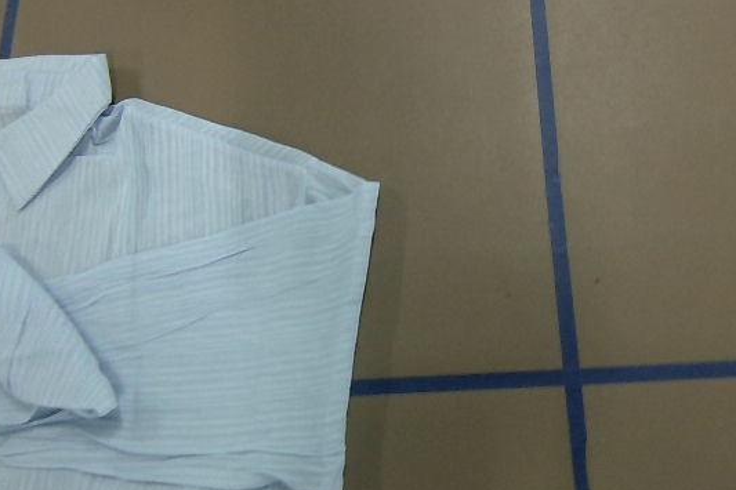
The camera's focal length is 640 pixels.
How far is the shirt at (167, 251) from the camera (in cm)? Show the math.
True size ≈ 24.5 cm
Edges: (143, 480), (183, 114)
Size in the image = √((183 - 143)² + (480 - 114)²) = 368 px
Distance = focal length × true size / size in the image = 640 × 24.5 / 368 = 42.6 cm
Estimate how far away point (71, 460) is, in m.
0.394
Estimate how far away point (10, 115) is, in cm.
47.0
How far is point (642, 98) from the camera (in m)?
0.418
